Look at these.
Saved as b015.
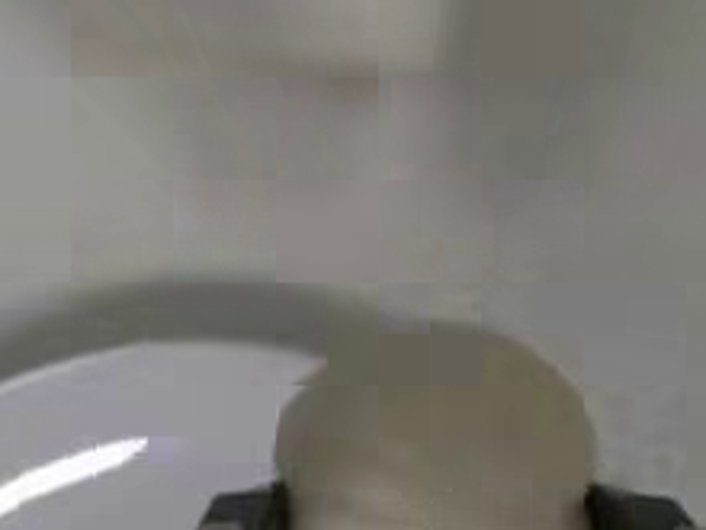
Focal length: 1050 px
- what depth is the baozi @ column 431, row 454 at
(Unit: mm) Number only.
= 211
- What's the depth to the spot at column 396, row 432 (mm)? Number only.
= 214
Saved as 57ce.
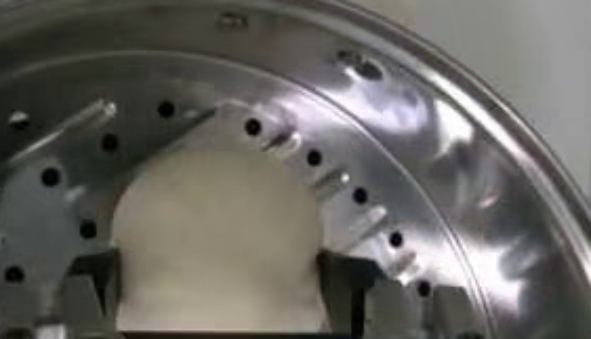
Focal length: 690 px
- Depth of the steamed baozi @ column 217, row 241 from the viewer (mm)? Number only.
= 214
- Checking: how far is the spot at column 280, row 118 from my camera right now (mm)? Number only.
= 273
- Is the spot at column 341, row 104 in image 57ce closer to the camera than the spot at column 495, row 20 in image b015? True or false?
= true
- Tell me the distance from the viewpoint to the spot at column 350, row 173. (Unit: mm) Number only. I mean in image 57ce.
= 279
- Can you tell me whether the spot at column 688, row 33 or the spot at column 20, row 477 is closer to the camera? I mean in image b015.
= spot at column 20, row 477
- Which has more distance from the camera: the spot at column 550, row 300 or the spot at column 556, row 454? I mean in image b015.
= spot at column 550, row 300
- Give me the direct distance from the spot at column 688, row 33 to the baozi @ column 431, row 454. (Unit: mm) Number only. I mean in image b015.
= 352
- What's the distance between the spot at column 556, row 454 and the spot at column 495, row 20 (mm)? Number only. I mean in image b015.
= 305
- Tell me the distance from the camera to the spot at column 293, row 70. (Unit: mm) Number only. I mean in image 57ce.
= 268
